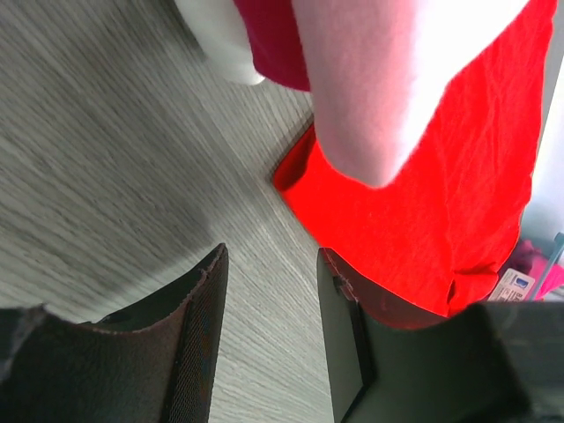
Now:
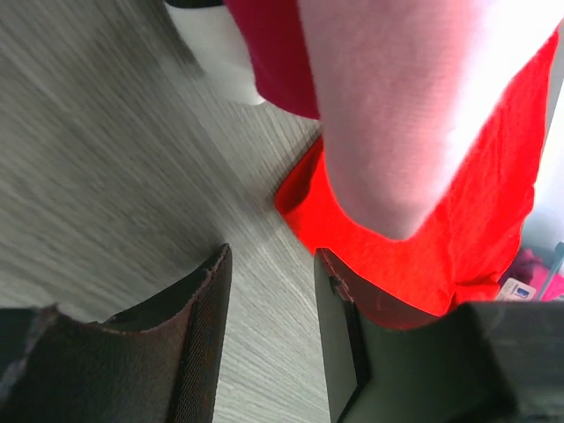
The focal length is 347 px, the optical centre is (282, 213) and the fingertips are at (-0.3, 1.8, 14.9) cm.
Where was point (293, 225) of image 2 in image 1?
[292, 205]
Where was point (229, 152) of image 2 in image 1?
[230, 134]
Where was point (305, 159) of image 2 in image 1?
[302, 141]
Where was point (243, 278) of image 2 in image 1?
[245, 257]
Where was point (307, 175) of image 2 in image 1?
[304, 156]
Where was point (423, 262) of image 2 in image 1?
[421, 248]
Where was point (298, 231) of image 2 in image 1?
[296, 211]
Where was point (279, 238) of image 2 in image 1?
[279, 219]
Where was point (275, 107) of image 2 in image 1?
[271, 86]
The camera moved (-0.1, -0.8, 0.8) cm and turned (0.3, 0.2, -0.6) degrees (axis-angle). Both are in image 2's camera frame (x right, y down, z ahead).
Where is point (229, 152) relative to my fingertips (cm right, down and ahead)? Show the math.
In image 1: (230, 134)
Lens distortion: small
Without the rotation = (230, 134) rotated by (-0.3, -0.2, 0.6) degrees = (230, 135)
Shift in y = 135 - 152 = -17 px
Pixels from centre = 135 - 213 = -78 px
Depth = (focal length · move down - pixels from centre · move ahead) / shift = (347 · (-0.8) - (-78) · 0.8) / (-17) = (-277.6 - (-62.4)) / (-17) = -215.2 / (-17) = 12.7 cm
Right of the camera = (x - centre x) · depth / focal length = (229 - 282) · 12.7 / 347 = -1.9 cm
Down from the camera = (y - centre y) · depth / focal length = (152 - 213) · 12.7 / 347 = -2.2 cm
Offset = (right, down, depth) - fingertips = (-1.9, -2.2, 12.7) - (-0.3, 1.8, 14.9) = (-1.6, -4.0, -2.2) cm
Would closing now pinch that exact spot? no
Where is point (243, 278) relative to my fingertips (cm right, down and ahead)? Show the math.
In image 1: (245, 257)
Lens distortion: small
Without the rotation = (245, 257) rotated by (-0.3, -0.2, 0.6) degrees = (243, 258)
Shift in y = 258 - 278 = -20 px
Pixels from centre = 258 - 213 = 45 px
Depth = (focal length · move down - pixels from centre · move ahead) / shift = (347 · (-0.8) - 45 · 0.8) / (-20) = (-277.6 - 36) / (-20) = -313.6 / (-20) = 15.7 cm
Right of the camera = (x - centre x) · depth / focal length = (243 - 282) · 15.7 / 347 = -1.8 cm
Down from the camera = (y - centre y) · depth / focal length = (278 - 213) · 15.7 / 347 = 2.9 cm
Offset = (right, down, depth) - fingertips = (-1.8, 2.9, 15.7) - (-0.3, 1.8, 14.9) = (-1.5, 1.1, 0.8) cm
Would closing now pinch that exact spot? maybe
